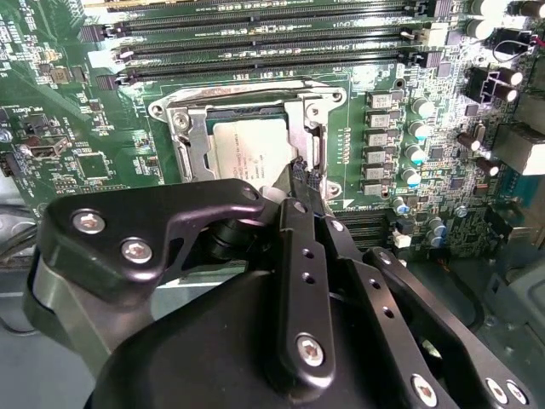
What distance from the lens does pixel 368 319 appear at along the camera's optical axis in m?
0.083

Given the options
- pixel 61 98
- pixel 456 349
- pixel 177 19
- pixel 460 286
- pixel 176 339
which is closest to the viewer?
pixel 176 339

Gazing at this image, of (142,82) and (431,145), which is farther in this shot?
(431,145)

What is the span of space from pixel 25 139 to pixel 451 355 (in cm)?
21.7

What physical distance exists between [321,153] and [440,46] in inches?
3.03

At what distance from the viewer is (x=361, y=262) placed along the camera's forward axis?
11.3 centimetres

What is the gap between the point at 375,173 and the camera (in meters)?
0.191

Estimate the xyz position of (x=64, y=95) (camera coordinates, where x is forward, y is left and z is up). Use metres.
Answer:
(0.172, 0.107, 0.055)

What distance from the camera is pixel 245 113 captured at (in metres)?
0.176

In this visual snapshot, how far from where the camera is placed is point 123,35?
0.500ft

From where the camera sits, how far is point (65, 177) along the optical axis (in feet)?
0.646

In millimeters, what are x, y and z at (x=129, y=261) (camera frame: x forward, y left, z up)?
(69, 29, -12)

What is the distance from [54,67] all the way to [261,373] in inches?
6.95

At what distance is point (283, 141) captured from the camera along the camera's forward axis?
0.588 feet

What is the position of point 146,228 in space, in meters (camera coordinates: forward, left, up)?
(0.079, 0.029, -0.006)

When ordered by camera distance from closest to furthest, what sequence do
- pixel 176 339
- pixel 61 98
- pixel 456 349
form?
pixel 176 339 → pixel 456 349 → pixel 61 98

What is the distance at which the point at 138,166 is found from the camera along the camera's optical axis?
194mm

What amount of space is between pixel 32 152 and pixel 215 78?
0.339 ft

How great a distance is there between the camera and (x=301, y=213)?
122 mm

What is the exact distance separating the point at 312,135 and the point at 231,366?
0.137 metres

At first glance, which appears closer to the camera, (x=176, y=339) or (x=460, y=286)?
(x=176, y=339)

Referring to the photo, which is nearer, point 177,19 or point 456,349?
point 456,349

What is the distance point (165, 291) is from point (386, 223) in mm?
154
